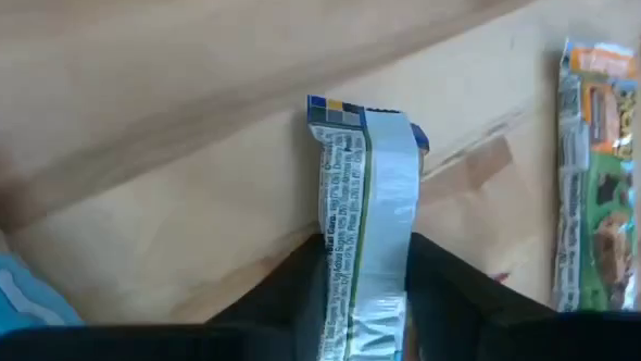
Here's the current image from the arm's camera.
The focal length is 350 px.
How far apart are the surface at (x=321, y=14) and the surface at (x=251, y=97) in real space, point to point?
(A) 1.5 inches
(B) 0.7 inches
(A) 1.5 inches
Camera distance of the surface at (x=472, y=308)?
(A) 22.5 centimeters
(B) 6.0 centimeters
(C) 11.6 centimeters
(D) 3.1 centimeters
(B) 6.0 centimeters
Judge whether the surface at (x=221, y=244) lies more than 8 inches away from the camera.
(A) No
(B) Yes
(A) No
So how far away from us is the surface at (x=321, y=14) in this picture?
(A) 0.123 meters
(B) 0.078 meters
(A) 0.123 meters
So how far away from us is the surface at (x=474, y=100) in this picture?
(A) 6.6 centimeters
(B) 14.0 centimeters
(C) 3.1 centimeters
(B) 14.0 centimeters
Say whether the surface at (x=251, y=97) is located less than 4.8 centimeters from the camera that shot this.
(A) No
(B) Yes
(A) No
